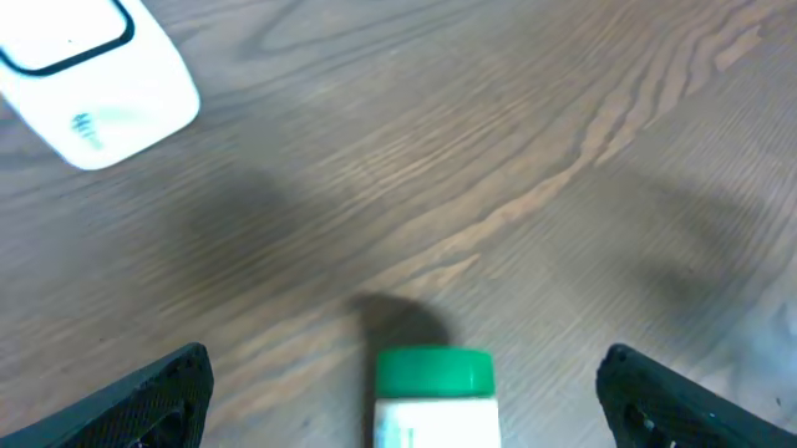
How far apart are the fingertips and the green lid near <421, 372>? -> About 112 millimeters.
